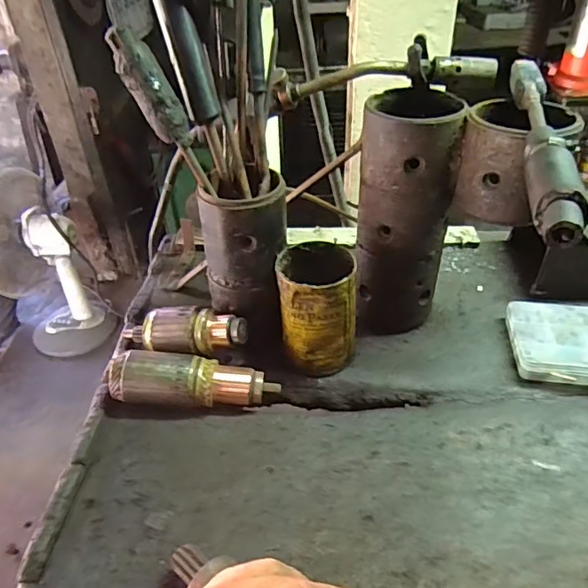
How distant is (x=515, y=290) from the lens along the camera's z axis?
2.015 ft

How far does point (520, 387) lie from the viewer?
49.8 centimetres

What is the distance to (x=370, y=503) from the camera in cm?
42.4

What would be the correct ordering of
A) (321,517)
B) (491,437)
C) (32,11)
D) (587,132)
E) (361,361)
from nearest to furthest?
1. (321,517)
2. (491,437)
3. (361,361)
4. (587,132)
5. (32,11)

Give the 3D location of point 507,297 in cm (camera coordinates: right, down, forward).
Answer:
(24.9, 0.4, 60.4)

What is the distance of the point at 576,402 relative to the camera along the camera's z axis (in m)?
0.49

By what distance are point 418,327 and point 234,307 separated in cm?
20.5

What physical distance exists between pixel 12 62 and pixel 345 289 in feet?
8.52

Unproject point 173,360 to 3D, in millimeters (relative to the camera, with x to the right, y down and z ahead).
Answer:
(-113, 62, 479)

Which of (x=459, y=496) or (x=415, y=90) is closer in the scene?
(x=459, y=496)

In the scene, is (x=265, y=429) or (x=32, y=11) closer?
(x=265, y=429)

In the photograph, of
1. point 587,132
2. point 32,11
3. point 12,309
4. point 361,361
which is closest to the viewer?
point 361,361

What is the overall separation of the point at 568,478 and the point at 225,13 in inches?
19.34

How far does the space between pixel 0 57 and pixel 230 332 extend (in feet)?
8.46

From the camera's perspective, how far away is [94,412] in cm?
48.0

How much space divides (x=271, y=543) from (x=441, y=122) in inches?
14.38

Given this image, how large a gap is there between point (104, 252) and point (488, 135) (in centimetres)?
196.8

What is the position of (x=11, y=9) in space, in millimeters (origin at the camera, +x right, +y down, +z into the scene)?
(-863, -870, 1577)

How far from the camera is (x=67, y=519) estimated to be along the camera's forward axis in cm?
41.0

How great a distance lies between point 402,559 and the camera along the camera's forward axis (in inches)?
15.29

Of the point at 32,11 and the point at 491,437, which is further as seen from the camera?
the point at 32,11

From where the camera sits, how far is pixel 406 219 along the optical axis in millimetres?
481

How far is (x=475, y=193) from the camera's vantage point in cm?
44.2
